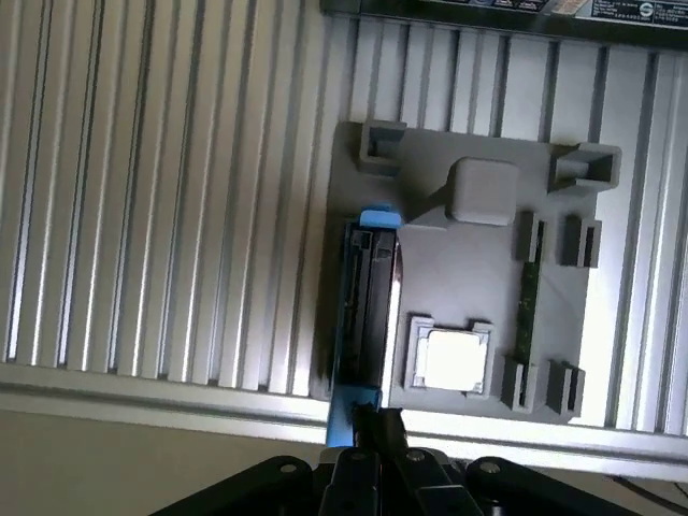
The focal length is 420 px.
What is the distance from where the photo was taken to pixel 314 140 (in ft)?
1.080

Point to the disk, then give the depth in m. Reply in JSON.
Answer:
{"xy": [371, 312], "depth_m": 0.176}

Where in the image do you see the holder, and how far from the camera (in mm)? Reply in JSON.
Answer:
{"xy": [473, 270], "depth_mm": 322}

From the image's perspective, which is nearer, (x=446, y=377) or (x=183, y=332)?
(x=446, y=377)

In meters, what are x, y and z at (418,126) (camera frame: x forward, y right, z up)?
(0.328, 0.059, 0.106)

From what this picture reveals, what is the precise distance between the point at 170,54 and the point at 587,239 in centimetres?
34.5

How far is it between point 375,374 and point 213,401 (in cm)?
20.5

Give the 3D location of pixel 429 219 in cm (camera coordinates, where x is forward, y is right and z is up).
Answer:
(28.2, 5.7, 2.9)

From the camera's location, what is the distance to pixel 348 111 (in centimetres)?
32.8

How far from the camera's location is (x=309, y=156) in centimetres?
32.8

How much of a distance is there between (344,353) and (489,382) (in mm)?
182

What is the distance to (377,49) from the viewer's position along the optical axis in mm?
326

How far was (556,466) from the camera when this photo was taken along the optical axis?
33.3 centimetres

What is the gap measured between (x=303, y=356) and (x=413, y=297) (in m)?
0.097

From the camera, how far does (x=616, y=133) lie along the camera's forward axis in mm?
327

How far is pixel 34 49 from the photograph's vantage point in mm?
326

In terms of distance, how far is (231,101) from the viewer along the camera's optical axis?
32.6 centimetres

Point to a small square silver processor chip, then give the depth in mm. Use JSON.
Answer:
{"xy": [454, 360], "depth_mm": 311}
